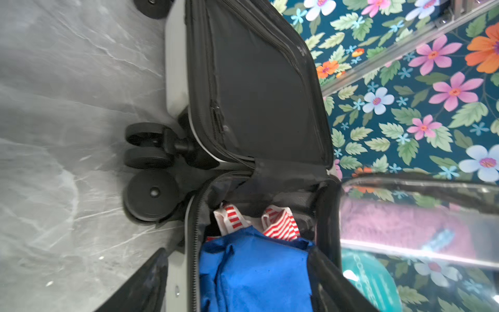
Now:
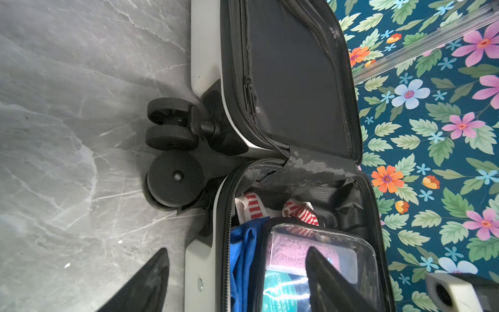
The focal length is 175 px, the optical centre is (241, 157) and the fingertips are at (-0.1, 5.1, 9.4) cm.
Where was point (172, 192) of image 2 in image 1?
[149, 208]
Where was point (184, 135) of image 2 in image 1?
[158, 155]
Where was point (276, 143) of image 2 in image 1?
[241, 157]
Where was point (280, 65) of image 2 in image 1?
[248, 85]
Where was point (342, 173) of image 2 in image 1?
[312, 178]
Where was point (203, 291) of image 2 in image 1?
[179, 297]
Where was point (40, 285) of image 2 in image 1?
[23, 304]
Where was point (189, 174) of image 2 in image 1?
[165, 190]
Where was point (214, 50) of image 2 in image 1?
[182, 79]
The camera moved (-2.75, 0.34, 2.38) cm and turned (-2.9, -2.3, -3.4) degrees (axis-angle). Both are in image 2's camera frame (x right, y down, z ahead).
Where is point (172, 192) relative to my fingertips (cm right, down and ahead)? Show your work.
Same point in image 1: (149, 208)
Lens distortion: small
Without the rotation = (149, 208) rotated by (2.9, 2.3, 3.4) degrees = (156, 192)
Shift in x = 156 - 172 = -16 px
Pixels from centre = 156 - 241 = -85 px
Depth = (focal length * move right - pixels from centre * move ahead) / shift = (175 * (-2.75) - (-85) * 2.38) / (-16) = (-481.25 - (-202.3)) / (-16) = -278.95 / (-16) = 17.4 cm
Right of the camera ~ -6.8 cm
Down from the camera ~ 3.3 cm
Offset = (right, down, depth) - fingertips = (-6.8, 3.3, 17.4) - (-0.1, 5.1, 9.4) = (-6.7, -1.8, 8.0) cm
Would closing now pinch that exact spot? no
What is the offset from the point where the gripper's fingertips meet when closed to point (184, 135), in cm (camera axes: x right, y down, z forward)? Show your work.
Same point in image 1: (158, 155)
Lens distortion: small
Without the rotation = (158, 155) rotated by (2.9, 2.3, 3.4) degrees = (167, 142)
Shift in x = 167 - 184 = -17 px
Pixels from centre = 167 - 241 = -74 px
Depth = (focal length * move right - pixels from centre * move ahead) / shift = (175 * (-2.75) - (-74) * 2.38) / (-17) = (-481.25 - (-176.12)) / (-17) = -305.13 / (-17) = 17.9 cm
Right of the camera ~ -5.8 cm
Down from the camera ~ -2.1 cm
Offset = (right, down, depth) - fingertips = (-5.8, -2.1, 17.9) - (-0.1, 5.1, 9.4) = (-5.7, -7.2, 8.5) cm
Would closing now pinch that exact spot? no
